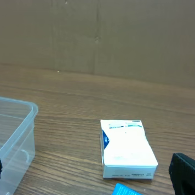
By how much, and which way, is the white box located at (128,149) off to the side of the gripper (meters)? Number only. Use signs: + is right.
+0.072
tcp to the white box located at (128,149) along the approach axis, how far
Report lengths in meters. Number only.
0.155
